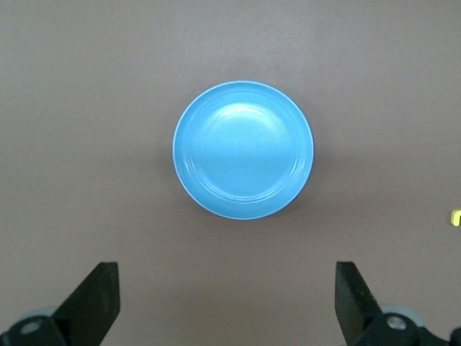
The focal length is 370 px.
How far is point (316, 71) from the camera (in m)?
0.527
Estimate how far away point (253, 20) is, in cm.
52.1
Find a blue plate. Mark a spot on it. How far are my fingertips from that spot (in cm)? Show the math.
Where the fingertips would meet: pixel (228, 270), depth ≈ 16.4 cm
Blue plate: pixel (243, 150), depth ≈ 53.3 cm
Forward = object depth - fingertip depth = 53.3 - 16.4 = 36.9 cm
Right of the fingertips ≈ -0.2 cm
Down from the fingertips ≈ -3.5 cm
Straight-line distance = √(forward² + right² + down²) = √(36.9² + (-0.2)² + (-3.5)²) = 37.1 cm
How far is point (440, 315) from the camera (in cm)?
56.2
